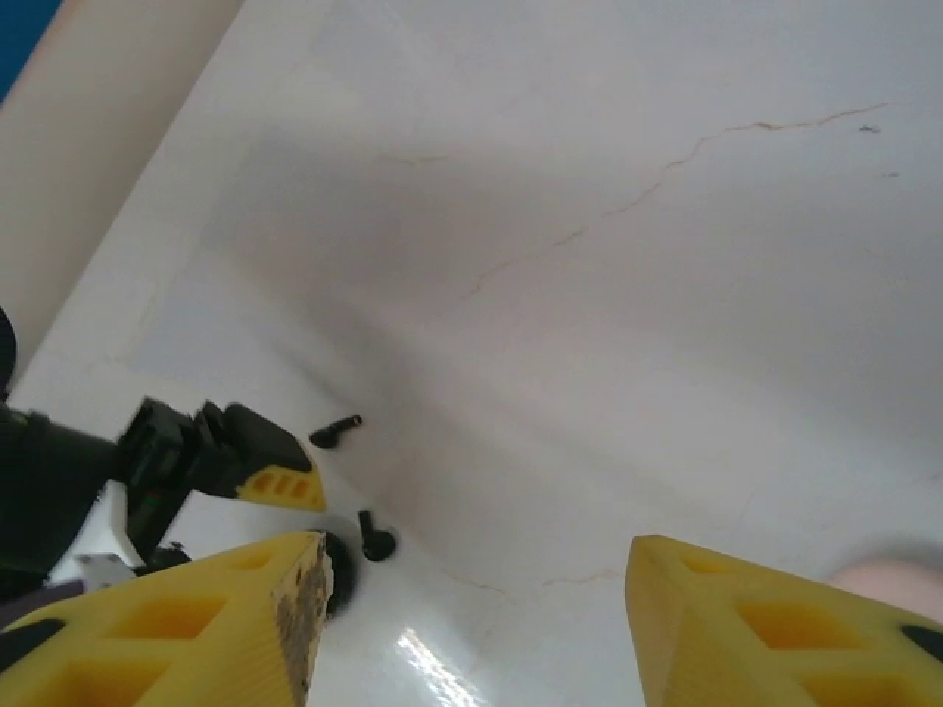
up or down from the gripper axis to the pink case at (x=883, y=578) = down
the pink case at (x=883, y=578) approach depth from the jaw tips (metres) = 0.066
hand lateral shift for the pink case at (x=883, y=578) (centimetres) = 13.2 right
